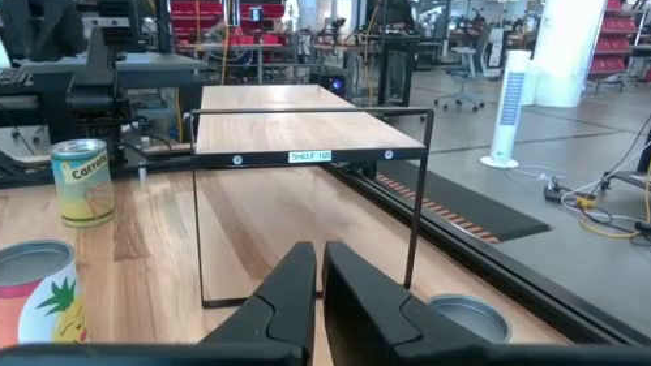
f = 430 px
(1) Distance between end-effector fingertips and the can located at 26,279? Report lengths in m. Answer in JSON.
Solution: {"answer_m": 0.274}
